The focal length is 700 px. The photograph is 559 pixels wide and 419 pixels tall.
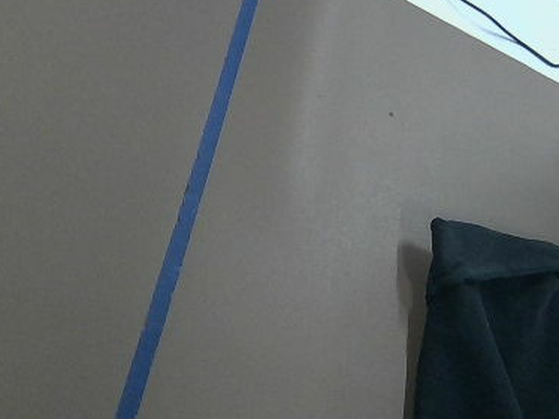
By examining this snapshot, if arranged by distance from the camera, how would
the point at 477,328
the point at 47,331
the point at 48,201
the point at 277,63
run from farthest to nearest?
the point at 277,63, the point at 477,328, the point at 48,201, the point at 47,331

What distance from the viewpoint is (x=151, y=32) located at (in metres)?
0.434

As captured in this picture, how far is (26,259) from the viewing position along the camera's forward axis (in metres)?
0.348

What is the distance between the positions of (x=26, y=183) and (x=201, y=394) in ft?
0.462

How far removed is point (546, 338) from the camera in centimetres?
46.1

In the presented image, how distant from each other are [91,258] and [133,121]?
0.285 feet

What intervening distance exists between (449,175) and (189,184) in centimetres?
19.7

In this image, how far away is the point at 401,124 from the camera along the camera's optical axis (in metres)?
0.494

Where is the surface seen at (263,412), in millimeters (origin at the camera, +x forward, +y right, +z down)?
(366, -8, 107)

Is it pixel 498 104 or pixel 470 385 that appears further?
pixel 498 104

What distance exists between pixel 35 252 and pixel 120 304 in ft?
0.161

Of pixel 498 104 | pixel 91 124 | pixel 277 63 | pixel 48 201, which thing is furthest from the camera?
pixel 498 104

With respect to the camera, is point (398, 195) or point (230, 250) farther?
point (398, 195)

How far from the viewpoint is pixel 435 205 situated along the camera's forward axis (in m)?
0.479

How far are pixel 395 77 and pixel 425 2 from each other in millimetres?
257

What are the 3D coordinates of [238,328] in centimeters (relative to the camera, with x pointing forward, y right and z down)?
(37.9, -2.2, 6.5)

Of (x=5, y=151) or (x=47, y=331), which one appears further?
(x=5, y=151)

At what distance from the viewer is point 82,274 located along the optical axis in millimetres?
356

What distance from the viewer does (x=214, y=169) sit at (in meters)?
0.413

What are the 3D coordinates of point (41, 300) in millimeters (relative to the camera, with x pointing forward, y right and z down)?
(343, -116, 44)

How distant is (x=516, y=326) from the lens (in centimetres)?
45.6

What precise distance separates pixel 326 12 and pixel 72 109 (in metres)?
0.207

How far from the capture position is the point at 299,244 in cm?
41.8
